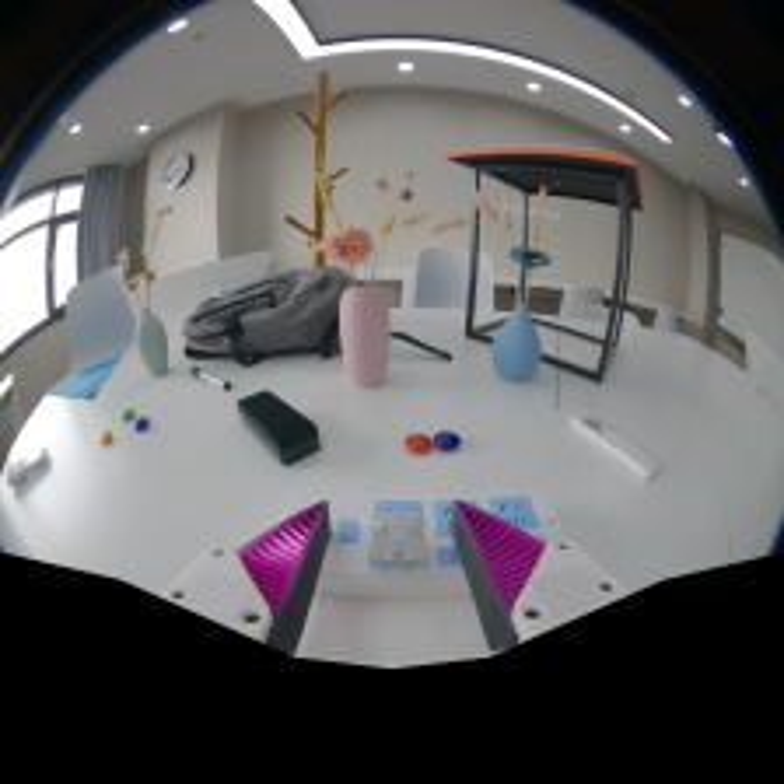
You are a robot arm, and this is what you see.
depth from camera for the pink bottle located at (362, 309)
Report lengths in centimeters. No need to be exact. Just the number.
43

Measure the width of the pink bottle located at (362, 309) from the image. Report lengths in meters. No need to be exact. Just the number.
0.07

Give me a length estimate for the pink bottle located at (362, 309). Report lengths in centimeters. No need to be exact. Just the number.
16

